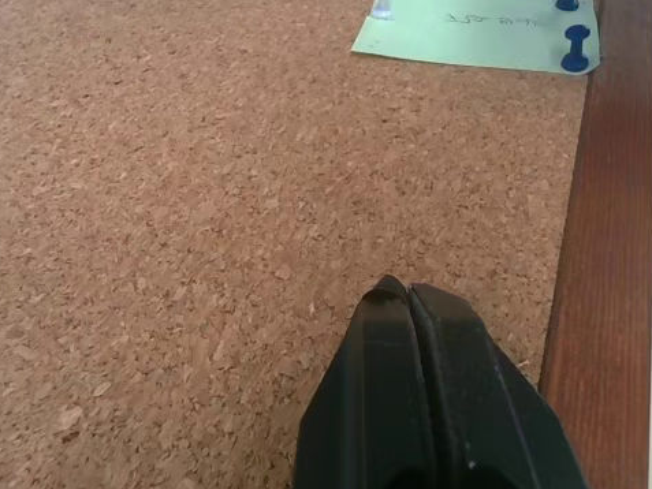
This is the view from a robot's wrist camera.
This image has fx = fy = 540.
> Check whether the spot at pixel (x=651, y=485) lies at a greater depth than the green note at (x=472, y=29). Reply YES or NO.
NO
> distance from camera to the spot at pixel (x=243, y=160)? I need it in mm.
143mm
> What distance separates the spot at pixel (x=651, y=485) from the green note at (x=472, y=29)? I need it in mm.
143mm
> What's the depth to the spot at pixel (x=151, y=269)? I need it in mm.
121mm
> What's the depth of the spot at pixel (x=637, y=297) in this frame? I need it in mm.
103mm
